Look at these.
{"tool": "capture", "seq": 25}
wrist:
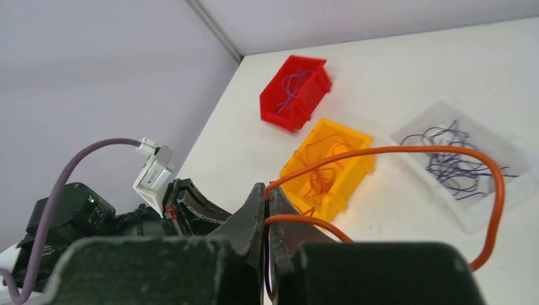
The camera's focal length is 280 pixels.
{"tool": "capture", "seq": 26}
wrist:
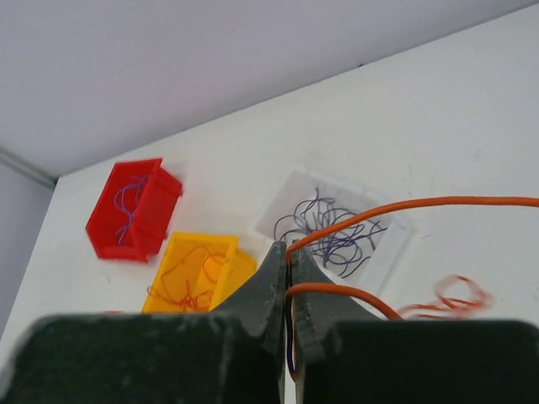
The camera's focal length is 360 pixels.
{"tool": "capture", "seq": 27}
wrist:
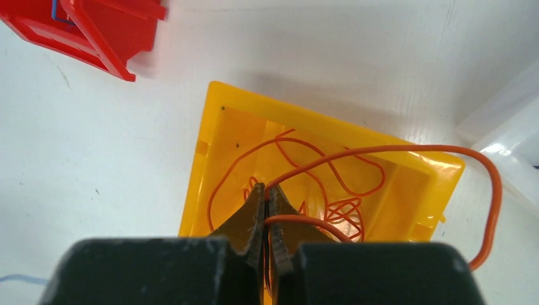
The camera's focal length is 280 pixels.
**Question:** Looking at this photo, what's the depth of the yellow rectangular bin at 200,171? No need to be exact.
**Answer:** 148 mm.

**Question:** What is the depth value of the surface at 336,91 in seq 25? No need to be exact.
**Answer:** 669 mm.

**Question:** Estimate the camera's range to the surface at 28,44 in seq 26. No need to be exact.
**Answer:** 652 mm.

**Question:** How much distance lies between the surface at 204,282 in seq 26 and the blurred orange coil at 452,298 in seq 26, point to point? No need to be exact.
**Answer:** 357 mm.

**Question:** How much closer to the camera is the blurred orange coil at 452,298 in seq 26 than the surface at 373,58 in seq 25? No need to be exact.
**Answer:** 251 mm.

